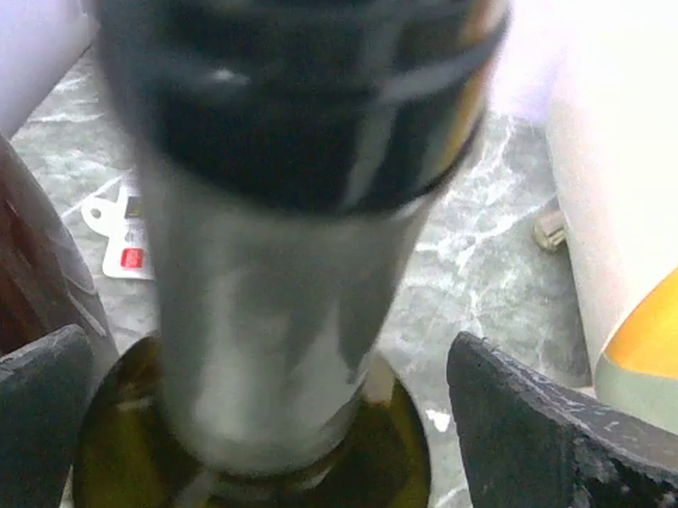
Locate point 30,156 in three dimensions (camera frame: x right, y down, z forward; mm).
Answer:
(-214, -67, 404)

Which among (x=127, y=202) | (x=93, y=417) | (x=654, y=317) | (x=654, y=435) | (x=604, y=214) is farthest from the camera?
(x=127, y=202)

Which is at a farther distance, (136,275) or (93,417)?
(136,275)

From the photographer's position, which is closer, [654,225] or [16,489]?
[16,489]

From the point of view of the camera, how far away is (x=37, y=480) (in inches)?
4.40

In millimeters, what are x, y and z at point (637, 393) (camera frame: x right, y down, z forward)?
(125, 59, 262)

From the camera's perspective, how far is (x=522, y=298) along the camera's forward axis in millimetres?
385

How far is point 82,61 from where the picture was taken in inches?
18.66

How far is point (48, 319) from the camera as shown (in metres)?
0.186

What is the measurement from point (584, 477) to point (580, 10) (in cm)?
41.7

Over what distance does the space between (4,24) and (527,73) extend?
38.6 cm

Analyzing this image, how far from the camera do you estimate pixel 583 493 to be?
3.19 inches

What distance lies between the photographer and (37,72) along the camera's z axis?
0.460m

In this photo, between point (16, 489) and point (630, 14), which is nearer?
point (16, 489)

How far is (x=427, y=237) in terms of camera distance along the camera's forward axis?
40.4cm

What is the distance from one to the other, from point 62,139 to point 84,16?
0.168 meters

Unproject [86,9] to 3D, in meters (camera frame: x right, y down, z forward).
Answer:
(-0.226, -0.218, 0.528)

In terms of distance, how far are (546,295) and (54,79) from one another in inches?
15.66

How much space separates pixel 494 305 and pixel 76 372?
0.952 feet

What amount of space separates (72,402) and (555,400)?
0.326ft

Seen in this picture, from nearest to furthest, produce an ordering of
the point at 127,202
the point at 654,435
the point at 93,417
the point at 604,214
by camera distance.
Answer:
the point at 654,435, the point at 93,417, the point at 604,214, the point at 127,202

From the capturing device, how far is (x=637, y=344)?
0.777 feet

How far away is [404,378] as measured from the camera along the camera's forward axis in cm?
34.1
